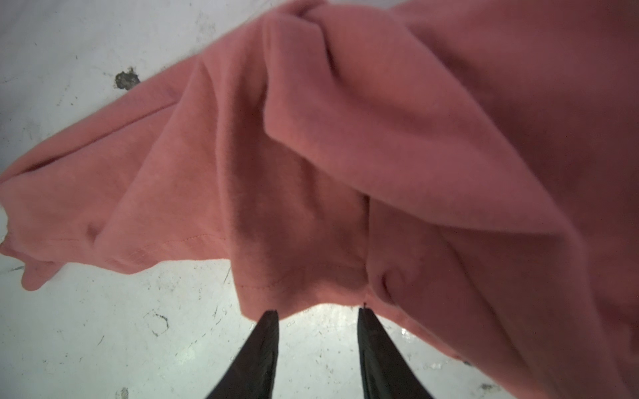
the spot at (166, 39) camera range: 14.9 centimeters
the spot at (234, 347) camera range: 15.9 centimeters
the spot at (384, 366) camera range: 6.4 centimeters
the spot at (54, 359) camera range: 22.1 centimeters
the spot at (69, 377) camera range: 21.7 centimeters
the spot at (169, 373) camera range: 17.9 centimeters
